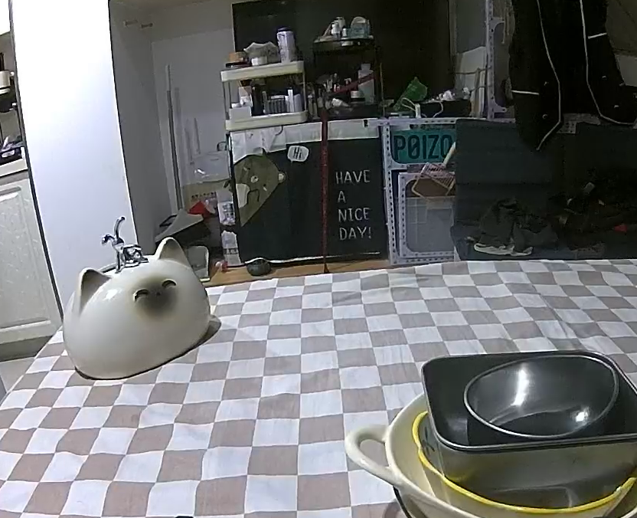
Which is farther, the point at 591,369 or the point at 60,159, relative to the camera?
the point at 60,159

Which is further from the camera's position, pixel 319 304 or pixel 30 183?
pixel 30 183

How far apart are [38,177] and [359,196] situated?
1.329m

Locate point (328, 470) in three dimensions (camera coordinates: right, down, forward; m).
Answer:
(0.006, 0.159, 0.412)

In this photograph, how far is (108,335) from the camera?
1.880 ft

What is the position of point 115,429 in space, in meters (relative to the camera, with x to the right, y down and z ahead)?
(-0.192, 0.149, 0.493)

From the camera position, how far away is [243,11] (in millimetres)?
2331

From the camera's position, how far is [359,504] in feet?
1.224

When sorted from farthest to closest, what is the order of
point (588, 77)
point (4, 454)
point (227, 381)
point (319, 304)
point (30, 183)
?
1. point (30, 183)
2. point (588, 77)
3. point (319, 304)
4. point (227, 381)
5. point (4, 454)

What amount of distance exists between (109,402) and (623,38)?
2288 millimetres

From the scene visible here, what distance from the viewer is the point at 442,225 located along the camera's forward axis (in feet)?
7.394

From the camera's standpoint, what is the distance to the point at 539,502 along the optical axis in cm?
28.5

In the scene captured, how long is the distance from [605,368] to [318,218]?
2015mm

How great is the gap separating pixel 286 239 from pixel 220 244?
351mm

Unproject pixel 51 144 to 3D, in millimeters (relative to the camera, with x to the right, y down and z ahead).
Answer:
(-1081, -510, 2129)

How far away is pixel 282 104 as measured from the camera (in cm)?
225.2

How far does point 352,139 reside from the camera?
223.7 centimetres

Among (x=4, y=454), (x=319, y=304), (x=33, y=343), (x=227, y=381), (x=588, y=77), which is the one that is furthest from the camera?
(x=33, y=343)

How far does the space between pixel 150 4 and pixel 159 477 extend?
224.9 centimetres

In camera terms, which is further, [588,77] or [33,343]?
[33,343]

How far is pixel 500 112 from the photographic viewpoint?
2.124 metres

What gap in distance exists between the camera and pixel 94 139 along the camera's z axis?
7.000ft

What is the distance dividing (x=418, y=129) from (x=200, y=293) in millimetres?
1695
